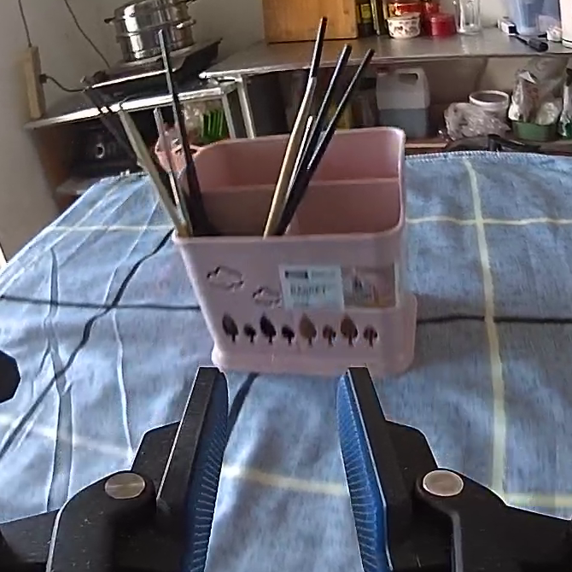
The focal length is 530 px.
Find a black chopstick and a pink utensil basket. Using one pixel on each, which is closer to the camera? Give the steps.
Black chopstick: pixel (317, 155), depth ≈ 29.5 cm
Pink utensil basket: pixel (317, 298), depth ≈ 32.8 cm
Depths: 29.5 < 32.8
Answer: black chopstick
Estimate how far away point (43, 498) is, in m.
0.290
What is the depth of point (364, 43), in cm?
142.1
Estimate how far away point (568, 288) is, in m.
0.372
